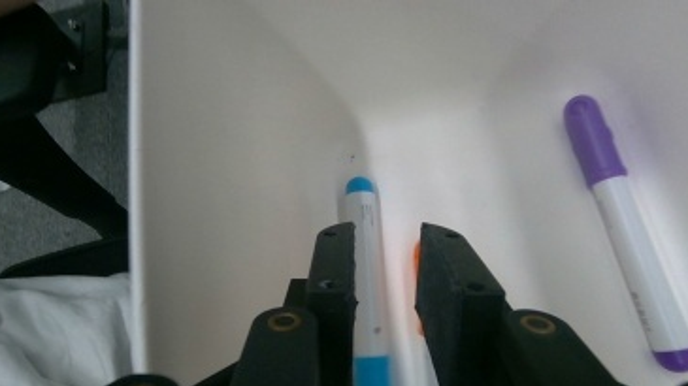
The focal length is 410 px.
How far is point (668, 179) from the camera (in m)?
0.186
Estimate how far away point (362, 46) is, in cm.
17.8
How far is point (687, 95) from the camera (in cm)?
16.7
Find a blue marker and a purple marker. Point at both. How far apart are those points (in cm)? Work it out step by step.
Blue marker: pixel (370, 343), depth ≈ 18.8 cm
Purple marker: pixel (664, 324), depth ≈ 17.3 cm
Gap across the image ≈ 12.5 cm
Depth gap = 18.8 − 17.3 = 1.5 cm
Straight-line distance = √(gap across the image² + depth gap²) = √(12.5² + 1.5²) = 12.6 cm
